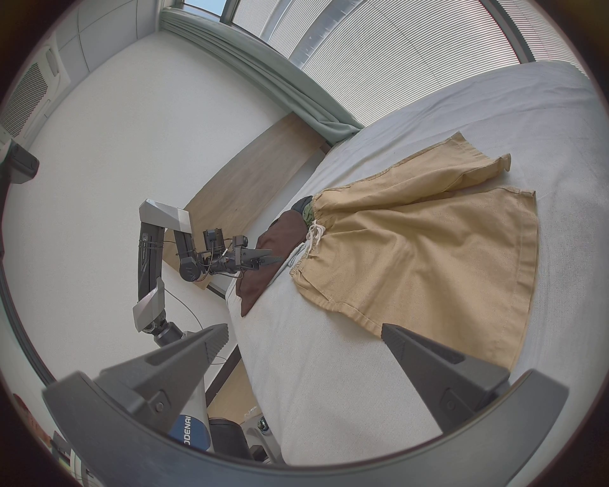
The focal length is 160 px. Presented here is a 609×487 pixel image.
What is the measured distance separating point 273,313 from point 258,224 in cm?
75.9

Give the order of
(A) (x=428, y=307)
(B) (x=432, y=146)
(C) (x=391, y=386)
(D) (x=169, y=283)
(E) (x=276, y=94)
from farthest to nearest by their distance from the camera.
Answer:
(E) (x=276, y=94), (D) (x=169, y=283), (B) (x=432, y=146), (A) (x=428, y=307), (C) (x=391, y=386)

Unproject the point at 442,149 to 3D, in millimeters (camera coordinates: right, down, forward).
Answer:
(317, -214, 272)

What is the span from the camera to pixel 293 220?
62.1cm

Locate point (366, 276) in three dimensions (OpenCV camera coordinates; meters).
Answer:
(0.098, 0.050, 0.244)

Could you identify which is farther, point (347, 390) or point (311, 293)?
point (311, 293)

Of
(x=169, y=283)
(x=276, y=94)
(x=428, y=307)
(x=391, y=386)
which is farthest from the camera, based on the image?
(x=276, y=94)

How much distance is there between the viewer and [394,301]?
0.643 feet

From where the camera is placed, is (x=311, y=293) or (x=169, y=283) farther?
(x=169, y=283)

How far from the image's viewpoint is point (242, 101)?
100.8 centimetres

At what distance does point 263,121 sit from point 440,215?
1.376 m

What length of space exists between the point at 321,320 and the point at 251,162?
109.6 cm

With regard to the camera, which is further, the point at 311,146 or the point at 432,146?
the point at 311,146

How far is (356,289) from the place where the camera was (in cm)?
23.8

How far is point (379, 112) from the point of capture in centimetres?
91.9

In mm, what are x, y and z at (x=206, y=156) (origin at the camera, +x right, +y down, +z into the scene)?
(-650, -588, 924)

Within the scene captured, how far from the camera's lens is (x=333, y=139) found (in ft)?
3.942

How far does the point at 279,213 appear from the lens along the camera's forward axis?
3.597ft

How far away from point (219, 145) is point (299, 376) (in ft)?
4.249

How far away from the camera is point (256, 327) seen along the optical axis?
0.416 metres

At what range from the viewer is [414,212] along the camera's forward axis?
230 millimetres

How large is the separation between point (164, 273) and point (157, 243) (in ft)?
2.435

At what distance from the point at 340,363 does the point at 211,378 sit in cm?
140.9
